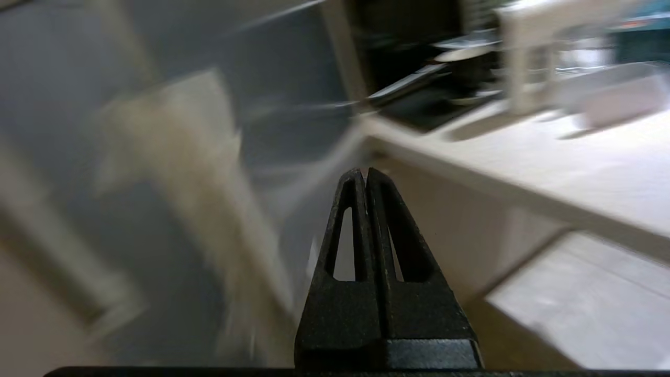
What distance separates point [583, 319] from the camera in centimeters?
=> Approximately 114.9 centimetres
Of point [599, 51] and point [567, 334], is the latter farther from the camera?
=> Yes
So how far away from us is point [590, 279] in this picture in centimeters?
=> Approximately 127.1 centimetres
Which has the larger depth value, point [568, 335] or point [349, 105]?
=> Point [568, 335]
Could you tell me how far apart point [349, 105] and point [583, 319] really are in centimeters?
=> Approximately 112.4 centimetres
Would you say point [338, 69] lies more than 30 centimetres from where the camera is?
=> Yes
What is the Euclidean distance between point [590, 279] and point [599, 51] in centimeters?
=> Approximately 102.1 centimetres
